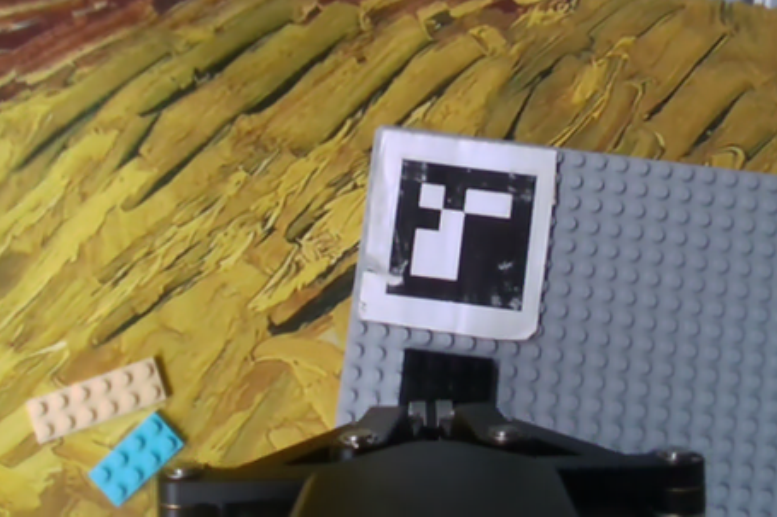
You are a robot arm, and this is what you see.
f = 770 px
The tan block at (x=96, y=400) — how long is it (cm)? -> Maybe 4.7 centimetres.
how wide the tan block at (x=96, y=400) is (cm)? -> 1.6 centimetres wide.
The tag — depth (cm)? -> 28.1 centimetres or so.
Could you estimate how far the cyan block at (x=134, y=458) is from the camera (cm)? -> Maybe 27.5 centimetres.
